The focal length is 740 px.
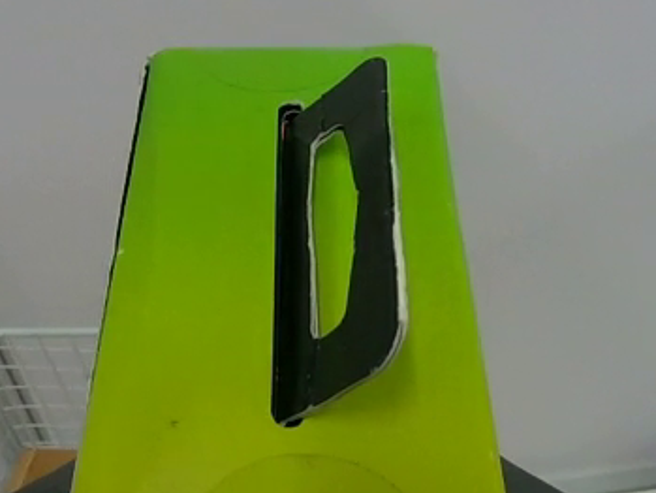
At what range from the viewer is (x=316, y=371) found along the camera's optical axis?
0.090m

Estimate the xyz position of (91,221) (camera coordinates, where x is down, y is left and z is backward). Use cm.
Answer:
(-1.7, 16.3, -50.2)

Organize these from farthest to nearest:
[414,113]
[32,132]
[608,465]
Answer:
[608,465] → [32,132] → [414,113]

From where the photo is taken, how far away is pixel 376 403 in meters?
0.089

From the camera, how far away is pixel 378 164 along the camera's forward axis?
0.104 meters

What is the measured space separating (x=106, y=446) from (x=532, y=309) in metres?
0.573

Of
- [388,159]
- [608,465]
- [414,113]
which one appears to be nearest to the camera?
[388,159]

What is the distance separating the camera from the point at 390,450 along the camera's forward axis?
85 mm

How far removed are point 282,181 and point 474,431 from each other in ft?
0.159

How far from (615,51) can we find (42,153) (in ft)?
1.219

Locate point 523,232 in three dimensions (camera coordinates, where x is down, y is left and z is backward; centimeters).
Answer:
(-1.0, -14.8, -57.1)

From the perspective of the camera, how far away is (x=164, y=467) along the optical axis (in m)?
0.082

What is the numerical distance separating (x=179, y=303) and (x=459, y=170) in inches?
17.68

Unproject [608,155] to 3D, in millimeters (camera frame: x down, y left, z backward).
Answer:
(-63, -198, -541)

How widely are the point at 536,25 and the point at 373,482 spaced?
44.2cm

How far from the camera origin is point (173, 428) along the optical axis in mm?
86

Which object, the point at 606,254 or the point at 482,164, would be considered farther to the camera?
the point at 606,254

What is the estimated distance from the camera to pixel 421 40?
0.467 meters

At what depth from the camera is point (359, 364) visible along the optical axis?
0.086 m

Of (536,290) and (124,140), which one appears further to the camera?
(536,290)

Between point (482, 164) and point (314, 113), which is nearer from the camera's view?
point (314, 113)

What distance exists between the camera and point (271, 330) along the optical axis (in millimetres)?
95

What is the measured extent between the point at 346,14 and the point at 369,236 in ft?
1.235
